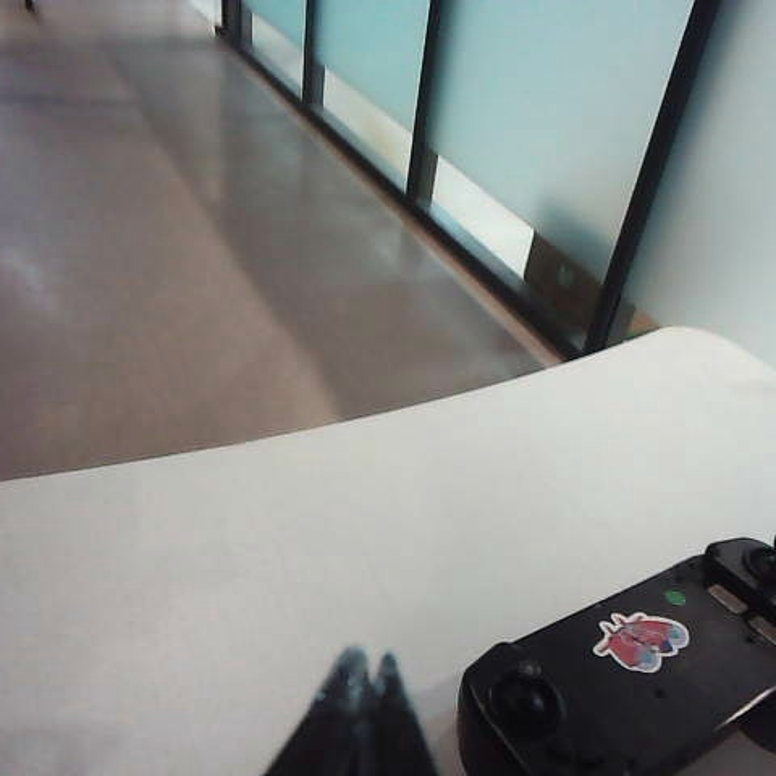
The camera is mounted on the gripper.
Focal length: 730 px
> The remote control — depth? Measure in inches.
13.4
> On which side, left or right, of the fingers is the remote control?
right
